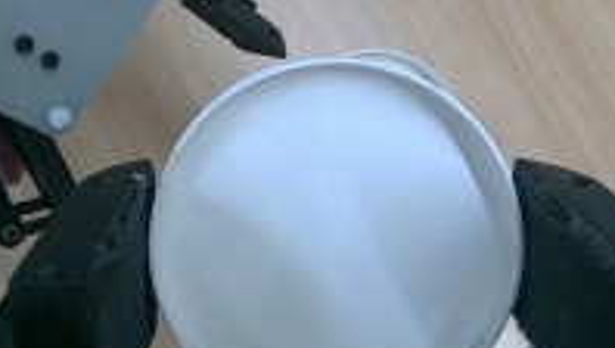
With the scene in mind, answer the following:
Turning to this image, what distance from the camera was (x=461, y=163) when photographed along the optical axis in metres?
0.094

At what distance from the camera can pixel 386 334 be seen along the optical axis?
0.309 feet

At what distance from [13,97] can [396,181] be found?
0.324 feet

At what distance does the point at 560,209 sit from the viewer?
89 millimetres

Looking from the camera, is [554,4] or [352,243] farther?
[554,4]

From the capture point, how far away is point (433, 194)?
94 mm

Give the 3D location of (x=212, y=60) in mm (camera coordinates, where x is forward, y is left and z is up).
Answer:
(375, 53, 63)

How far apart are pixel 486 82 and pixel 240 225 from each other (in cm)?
32.6

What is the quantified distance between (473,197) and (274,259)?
29 millimetres

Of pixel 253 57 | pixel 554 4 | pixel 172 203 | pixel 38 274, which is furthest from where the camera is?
pixel 554 4

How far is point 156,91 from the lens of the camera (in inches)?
14.61

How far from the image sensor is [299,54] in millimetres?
382

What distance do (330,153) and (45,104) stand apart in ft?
0.293

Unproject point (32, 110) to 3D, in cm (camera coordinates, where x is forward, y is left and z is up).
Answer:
(15.3, 6.4, 1.5)

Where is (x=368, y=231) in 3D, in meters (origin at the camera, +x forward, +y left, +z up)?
(0.094, -0.008, -0.008)

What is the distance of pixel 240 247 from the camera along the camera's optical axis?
0.305 ft

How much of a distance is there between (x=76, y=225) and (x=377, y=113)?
42 mm

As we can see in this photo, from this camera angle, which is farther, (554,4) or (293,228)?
(554,4)

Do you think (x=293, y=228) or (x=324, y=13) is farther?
(x=324, y=13)

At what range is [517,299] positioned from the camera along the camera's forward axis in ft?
0.321

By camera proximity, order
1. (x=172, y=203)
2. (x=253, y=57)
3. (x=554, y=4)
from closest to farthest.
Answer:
1. (x=172, y=203)
2. (x=253, y=57)
3. (x=554, y=4)

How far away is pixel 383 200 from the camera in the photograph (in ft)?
0.308
